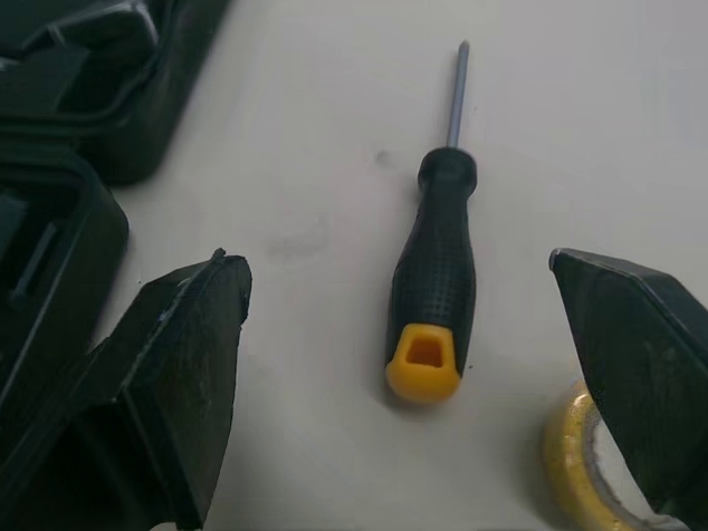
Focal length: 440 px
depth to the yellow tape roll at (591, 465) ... 0.117 metres
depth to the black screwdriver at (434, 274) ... 0.137 metres
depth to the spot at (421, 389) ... 0.124 metres
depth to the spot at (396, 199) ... 0.179 metres
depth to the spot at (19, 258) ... 0.150 metres
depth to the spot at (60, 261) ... 0.136 metres
